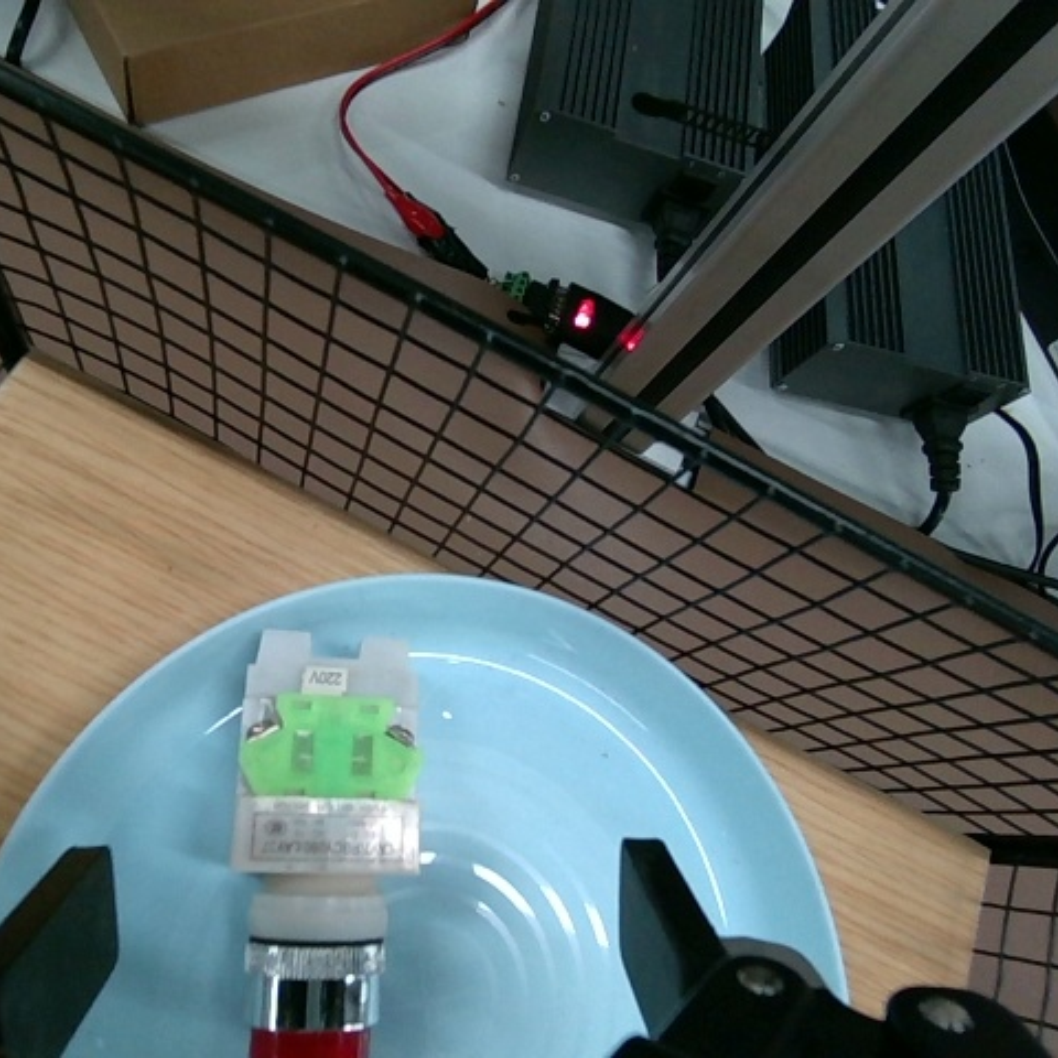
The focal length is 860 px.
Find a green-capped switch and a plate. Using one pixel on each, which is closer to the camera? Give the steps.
Green-capped switch: pixel (333, 743), depth ≈ 17.1 cm
Plate: pixel (567, 739), depth ≈ 20.6 cm
Depths: 17.1 < 20.6
Closer to the camera: green-capped switch
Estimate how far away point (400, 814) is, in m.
0.168
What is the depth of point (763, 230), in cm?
27.4
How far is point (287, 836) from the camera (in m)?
0.163
